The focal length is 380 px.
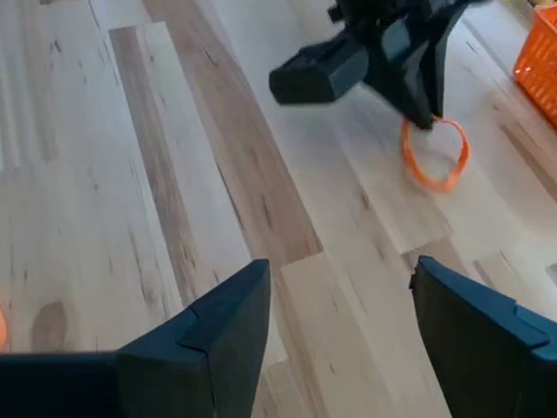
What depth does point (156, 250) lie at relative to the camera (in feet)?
0.741

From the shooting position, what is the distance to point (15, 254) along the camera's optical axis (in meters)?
0.220

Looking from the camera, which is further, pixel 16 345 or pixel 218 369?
pixel 16 345

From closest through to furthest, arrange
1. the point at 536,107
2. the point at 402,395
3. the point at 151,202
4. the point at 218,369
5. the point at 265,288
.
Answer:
the point at 218,369
the point at 265,288
the point at 402,395
the point at 151,202
the point at 536,107

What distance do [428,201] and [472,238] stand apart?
0.038m

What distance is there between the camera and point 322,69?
7.33 inches

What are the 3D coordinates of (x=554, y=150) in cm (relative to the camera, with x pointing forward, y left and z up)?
(28.0, -22.0, 4.7)

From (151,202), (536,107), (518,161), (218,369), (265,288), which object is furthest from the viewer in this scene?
(536,107)

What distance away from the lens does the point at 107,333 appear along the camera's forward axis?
0.669 ft

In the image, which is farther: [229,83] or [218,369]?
[229,83]

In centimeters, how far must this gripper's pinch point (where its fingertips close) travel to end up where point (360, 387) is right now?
12.0

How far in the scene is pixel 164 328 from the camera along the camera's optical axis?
66mm

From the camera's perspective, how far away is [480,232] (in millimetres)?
243

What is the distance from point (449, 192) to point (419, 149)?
0.130ft

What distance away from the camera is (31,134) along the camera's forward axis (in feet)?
0.846

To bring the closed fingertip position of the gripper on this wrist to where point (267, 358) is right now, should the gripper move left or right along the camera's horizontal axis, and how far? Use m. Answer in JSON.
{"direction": "left", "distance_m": 0.026}

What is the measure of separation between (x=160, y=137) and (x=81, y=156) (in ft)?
0.163

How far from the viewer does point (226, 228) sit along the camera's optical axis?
0.771 feet

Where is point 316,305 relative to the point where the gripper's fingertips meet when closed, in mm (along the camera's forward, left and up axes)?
(108, -2, -37)

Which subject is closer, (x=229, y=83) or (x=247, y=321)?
(x=247, y=321)

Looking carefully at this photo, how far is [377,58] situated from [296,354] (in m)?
0.174

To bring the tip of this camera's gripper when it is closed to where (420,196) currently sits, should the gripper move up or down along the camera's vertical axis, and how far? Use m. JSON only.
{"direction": "up", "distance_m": 0.027}

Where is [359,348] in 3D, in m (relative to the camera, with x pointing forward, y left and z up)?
(0.206, -0.045, -0.078)

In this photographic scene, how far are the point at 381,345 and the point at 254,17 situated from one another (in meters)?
0.280

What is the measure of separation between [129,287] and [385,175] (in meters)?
0.177

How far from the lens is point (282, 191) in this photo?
24.9 cm

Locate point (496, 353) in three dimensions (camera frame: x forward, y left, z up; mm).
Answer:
(63, -38, -25)
